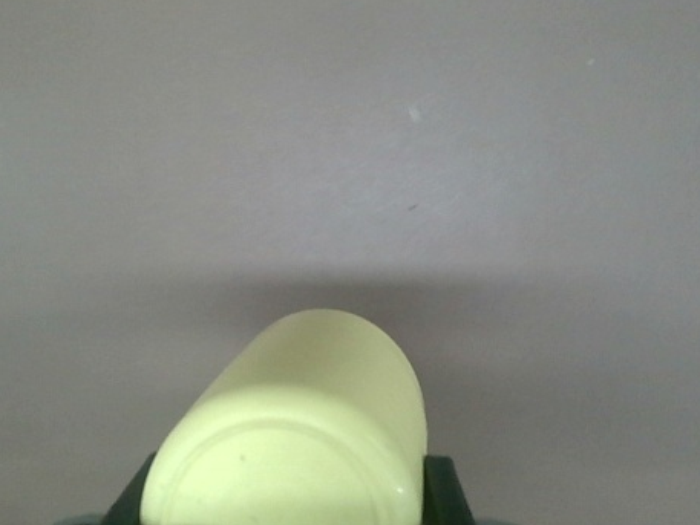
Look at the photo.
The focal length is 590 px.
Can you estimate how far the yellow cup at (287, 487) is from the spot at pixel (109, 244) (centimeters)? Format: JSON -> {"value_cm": 24.5}
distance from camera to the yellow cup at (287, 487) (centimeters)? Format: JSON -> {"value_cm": 11.4}
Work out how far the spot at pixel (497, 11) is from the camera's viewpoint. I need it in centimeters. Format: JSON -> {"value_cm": 30.8}
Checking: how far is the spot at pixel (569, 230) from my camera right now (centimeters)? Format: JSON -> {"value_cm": 31.1}
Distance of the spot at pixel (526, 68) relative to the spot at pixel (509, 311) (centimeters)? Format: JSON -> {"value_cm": 12.7}
